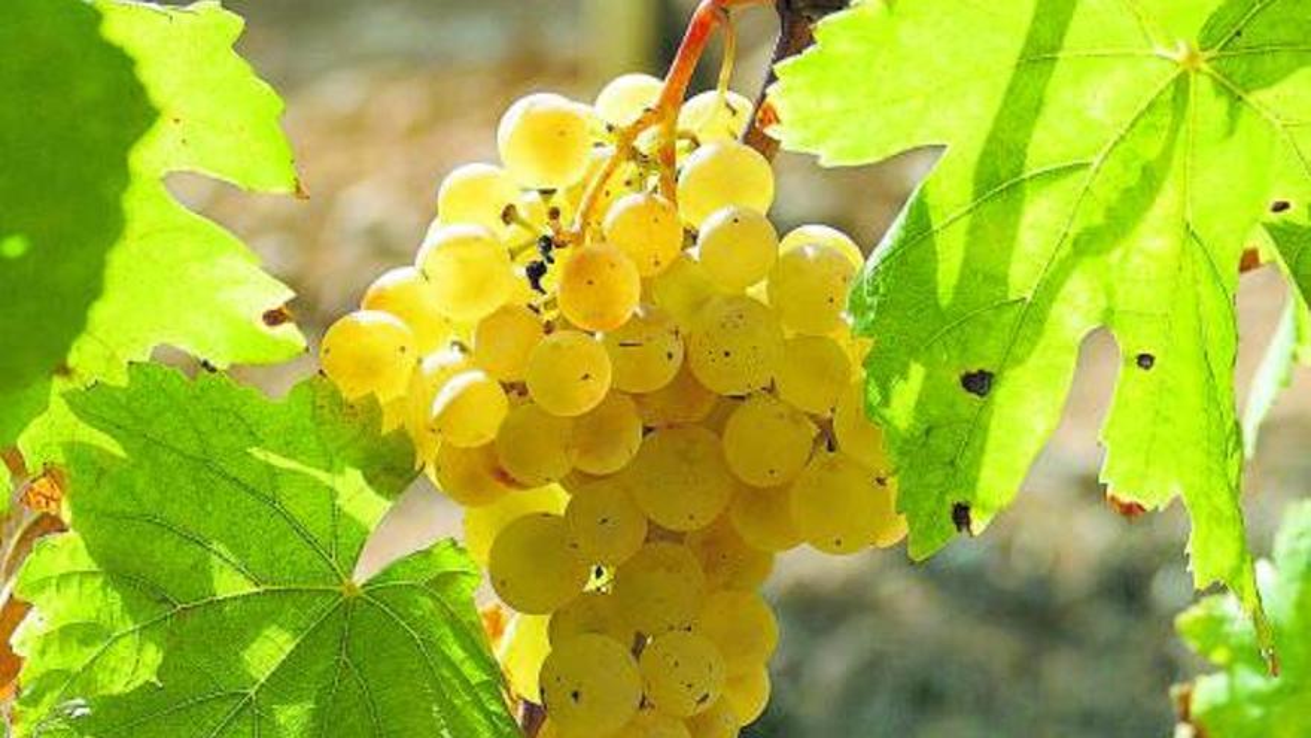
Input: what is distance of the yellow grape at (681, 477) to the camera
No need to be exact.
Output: around 54cm
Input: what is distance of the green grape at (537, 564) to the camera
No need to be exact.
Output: around 55cm
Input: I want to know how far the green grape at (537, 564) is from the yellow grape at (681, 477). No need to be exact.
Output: around 3cm
